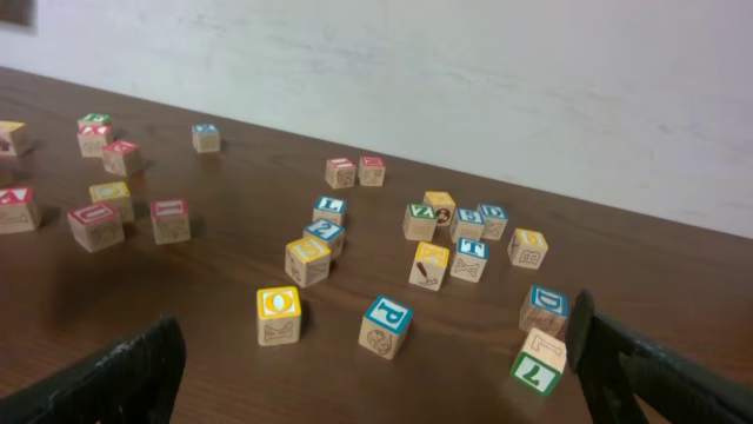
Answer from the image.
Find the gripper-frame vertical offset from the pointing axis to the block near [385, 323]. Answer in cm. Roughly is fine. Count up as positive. -12
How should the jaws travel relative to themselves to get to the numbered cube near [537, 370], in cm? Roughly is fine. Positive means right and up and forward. (12, -15, 14)
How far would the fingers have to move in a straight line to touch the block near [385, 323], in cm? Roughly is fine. 19
